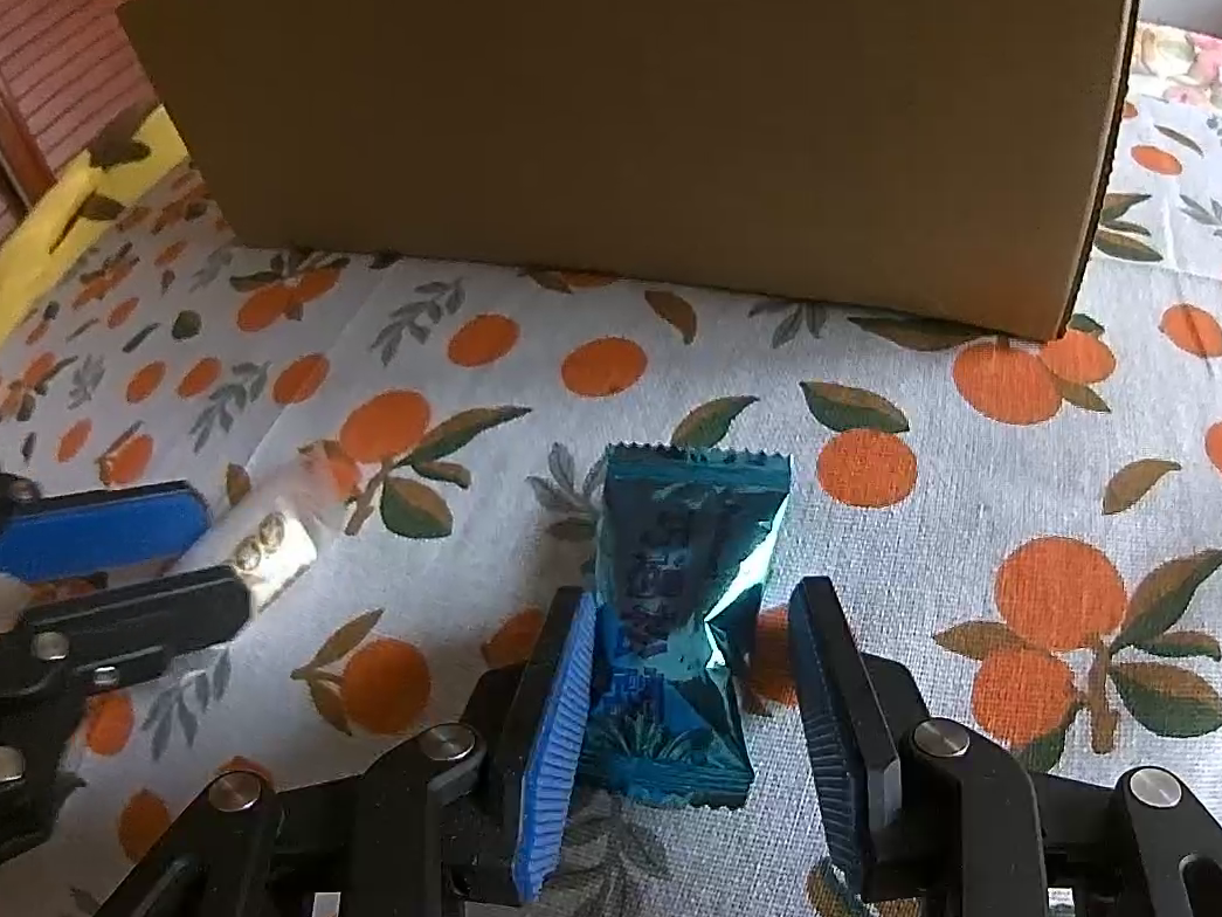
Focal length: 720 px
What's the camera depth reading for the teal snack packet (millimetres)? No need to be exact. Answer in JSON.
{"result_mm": 112}
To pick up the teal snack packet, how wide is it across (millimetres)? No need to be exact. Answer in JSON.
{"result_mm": 25}
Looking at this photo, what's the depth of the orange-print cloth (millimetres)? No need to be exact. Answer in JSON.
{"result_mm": 133}
